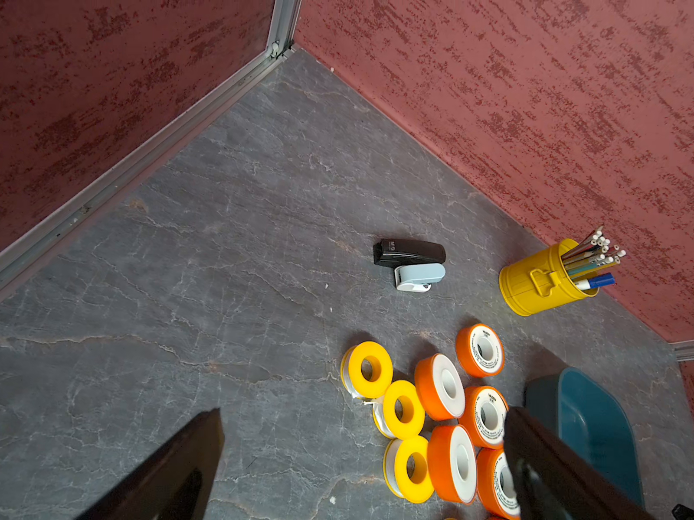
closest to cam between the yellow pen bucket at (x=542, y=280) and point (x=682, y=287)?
the yellow pen bucket at (x=542, y=280)
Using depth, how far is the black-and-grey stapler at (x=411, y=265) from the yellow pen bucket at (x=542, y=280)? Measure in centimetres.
22.0 centimetres
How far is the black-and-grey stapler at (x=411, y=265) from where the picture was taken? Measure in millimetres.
421 millimetres
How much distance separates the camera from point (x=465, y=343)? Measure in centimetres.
41.5 centimetres
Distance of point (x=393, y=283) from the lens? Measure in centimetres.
42.5 centimetres
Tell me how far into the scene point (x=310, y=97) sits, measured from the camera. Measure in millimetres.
501 millimetres
